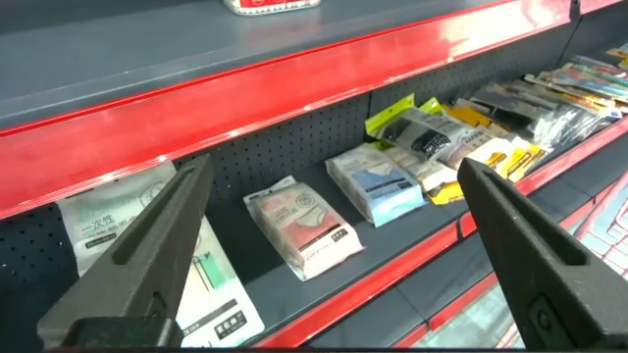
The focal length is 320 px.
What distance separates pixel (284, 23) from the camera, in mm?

255 mm

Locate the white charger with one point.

Not in view

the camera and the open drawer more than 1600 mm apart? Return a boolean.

No open drawer visible

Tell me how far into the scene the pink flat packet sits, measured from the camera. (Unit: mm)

581 mm

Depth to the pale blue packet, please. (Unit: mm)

647 mm

